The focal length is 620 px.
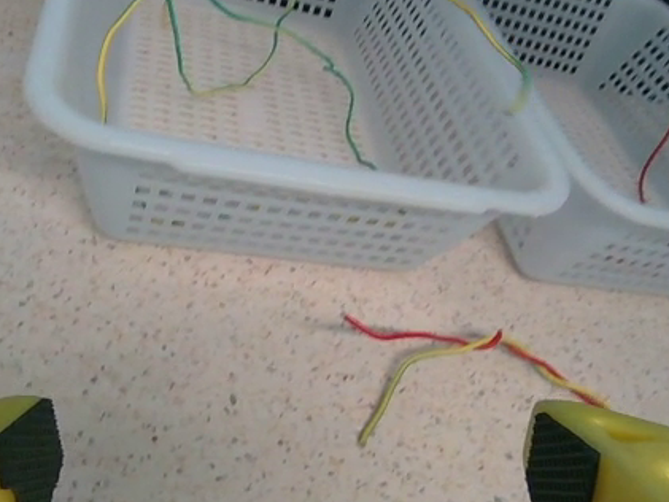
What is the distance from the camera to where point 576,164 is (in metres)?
0.34

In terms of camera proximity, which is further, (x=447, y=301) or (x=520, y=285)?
(x=520, y=285)

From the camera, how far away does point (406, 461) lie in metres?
0.31

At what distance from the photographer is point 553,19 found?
0.60 meters

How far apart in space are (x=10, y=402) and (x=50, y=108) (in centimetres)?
17.1

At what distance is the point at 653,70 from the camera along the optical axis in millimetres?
592

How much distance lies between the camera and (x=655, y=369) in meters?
0.42

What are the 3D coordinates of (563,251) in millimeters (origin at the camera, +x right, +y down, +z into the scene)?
(138, 0, 388)

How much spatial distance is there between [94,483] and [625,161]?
52.2 centimetres

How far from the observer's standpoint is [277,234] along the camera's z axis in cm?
32.1

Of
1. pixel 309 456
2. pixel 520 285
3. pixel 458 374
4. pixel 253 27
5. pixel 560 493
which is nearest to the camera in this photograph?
pixel 560 493

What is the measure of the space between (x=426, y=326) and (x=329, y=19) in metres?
0.31

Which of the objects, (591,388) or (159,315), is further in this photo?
(591,388)

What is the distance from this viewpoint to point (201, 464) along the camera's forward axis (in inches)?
10.57

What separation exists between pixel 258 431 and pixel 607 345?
24.6cm

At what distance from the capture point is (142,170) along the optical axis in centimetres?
25.4

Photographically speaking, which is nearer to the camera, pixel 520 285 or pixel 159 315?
pixel 159 315

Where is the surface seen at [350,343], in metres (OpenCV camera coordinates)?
(0.008, 0.050, 0.340)

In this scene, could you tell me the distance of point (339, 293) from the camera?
1.183 feet

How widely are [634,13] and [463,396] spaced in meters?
0.47

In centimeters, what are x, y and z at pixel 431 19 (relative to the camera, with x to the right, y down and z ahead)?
(7.0, -16.8, 44.6)

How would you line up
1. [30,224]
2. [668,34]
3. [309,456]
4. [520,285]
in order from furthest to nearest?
[668,34]
[520,285]
[30,224]
[309,456]

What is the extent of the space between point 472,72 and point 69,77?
0.812 ft
